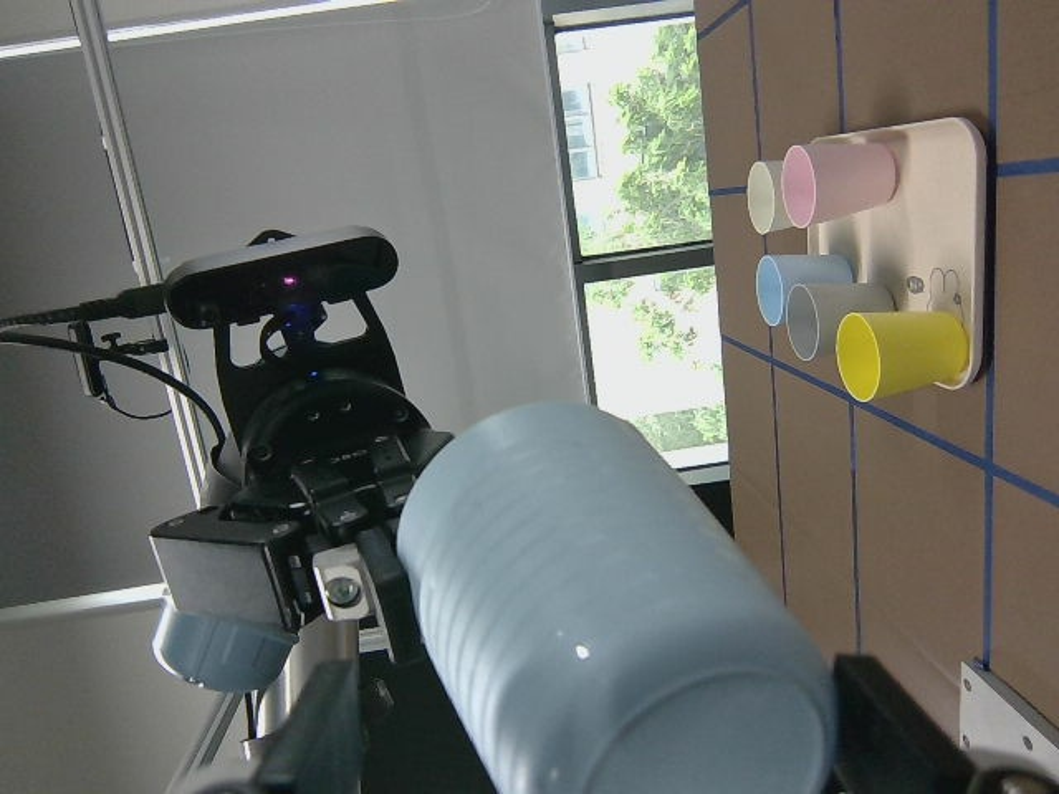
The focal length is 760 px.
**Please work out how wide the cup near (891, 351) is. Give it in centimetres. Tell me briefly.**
From the image, the width of the cup near (891, 351) is estimated at 6.5cm.

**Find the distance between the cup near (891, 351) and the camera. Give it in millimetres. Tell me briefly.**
The distance between the lens and the cup near (891, 351) is 616mm.

